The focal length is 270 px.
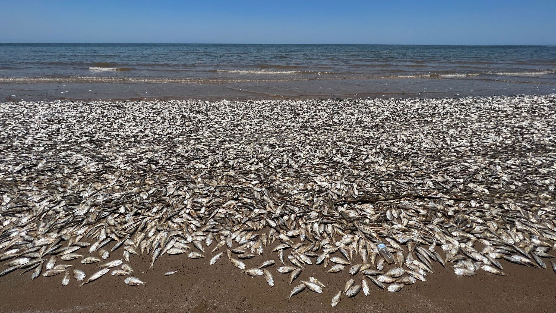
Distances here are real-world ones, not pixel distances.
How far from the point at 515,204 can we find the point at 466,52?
298ft

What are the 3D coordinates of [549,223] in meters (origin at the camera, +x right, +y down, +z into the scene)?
(5.25, 1.29, 5.20)

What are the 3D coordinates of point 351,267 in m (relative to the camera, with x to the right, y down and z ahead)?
(1.18, 1.79, 4.32)

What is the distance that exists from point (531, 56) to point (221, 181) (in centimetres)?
8254

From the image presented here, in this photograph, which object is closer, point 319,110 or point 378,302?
point 378,302

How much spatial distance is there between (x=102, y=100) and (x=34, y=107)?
3.28 meters

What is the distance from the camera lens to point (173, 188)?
20.2 ft

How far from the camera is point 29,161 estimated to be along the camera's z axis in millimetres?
7285

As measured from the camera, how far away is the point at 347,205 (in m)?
5.74

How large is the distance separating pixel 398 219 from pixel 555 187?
4282 mm

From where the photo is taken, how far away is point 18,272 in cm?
417

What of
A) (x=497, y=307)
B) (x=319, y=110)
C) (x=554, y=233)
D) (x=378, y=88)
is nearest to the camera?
(x=497, y=307)

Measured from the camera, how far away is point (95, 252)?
4.54m

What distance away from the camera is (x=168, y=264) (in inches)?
173

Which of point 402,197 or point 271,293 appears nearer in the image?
point 271,293

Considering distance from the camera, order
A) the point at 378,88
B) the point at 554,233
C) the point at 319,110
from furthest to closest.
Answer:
1. the point at 378,88
2. the point at 319,110
3. the point at 554,233

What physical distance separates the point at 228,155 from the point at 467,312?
632 cm

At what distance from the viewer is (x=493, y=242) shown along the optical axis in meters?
4.74

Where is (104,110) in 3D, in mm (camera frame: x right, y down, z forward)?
(-8477, -2254, 13164)

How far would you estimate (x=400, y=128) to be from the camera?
35.6 feet

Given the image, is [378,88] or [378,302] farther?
[378,88]

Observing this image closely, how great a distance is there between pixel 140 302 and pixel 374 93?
19.3 metres

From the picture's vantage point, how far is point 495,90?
21.1m
